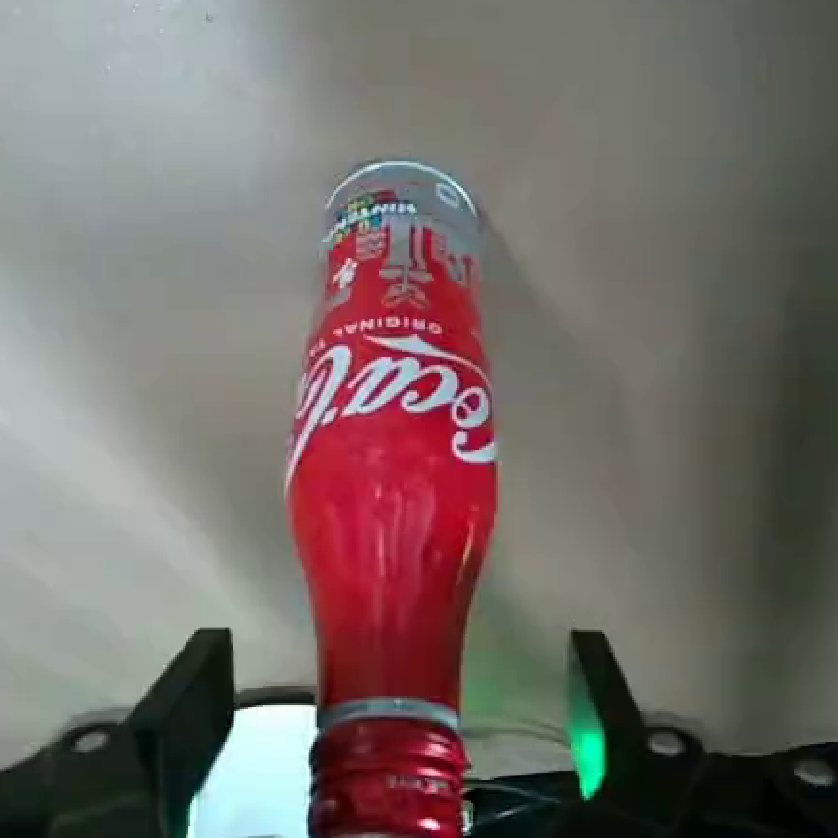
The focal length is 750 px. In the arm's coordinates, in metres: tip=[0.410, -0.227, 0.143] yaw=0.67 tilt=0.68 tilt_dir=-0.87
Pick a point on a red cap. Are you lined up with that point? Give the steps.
Red cap: pixel (387, 788)
Where the gripper would land if it went straight down: (412, 251)
Gap right in the picture: about -0.002 m
Gap up in the picture: about 0.013 m, ignoring height (the point only appears below the landing spot because of the viewpoint)
Picture right, in the arm's axes = (cos(yaw), sin(yaw)) = (cos(0.67), sin(0.67)) = (0.784, 0.621)
Picture up, in the arm's axes = (-sin(yaw), cos(yaw)) = (-0.621, 0.784)
Move = gap right * picture right + gap up * picture up = -0.002 * (0.784, 0.621) + 0.013 * (-0.621, 0.784) = (-0.010, 0.009) m
Target = tip + move = (0.410, -0.227) + (-0.010, 0.009) = (0.400, -0.218) m
Distance to move = sqrt((-0.010)^2 + 0.009^2) = 0.013 m
Lined up (within 0.02 m)? 0.013 < 0.02, so yes
